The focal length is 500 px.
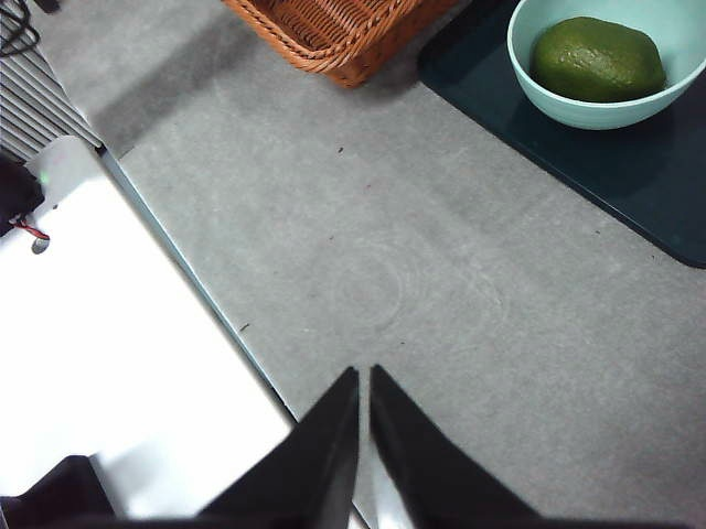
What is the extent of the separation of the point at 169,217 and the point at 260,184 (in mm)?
85

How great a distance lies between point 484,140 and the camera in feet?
1.200

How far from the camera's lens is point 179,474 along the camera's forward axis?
0.333 metres

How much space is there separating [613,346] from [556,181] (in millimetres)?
116

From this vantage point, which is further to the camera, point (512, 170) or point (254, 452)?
point (512, 170)

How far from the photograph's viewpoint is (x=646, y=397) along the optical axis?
278 millimetres

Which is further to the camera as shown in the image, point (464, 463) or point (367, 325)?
point (367, 325)

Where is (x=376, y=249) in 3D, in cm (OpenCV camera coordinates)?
(1.1, -1.0, 35.6)

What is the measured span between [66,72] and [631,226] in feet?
1.846

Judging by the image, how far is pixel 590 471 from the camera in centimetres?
27.2

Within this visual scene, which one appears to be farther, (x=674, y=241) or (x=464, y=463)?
(x=674, y=241)

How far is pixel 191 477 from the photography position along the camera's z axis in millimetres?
330

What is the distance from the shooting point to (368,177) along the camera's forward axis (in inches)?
14.99

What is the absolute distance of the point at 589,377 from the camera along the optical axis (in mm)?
289

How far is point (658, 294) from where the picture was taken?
11.63 inches

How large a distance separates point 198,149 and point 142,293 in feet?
0.445

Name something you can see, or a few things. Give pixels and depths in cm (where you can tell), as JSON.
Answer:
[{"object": "tray", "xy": [618, 177], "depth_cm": 32.4}, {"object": "bowl", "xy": [552, 93]}, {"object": "avocado", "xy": [596, 61], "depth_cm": 30.5}]

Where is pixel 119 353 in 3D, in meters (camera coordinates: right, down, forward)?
(-0.185, 0.069, 0.382)
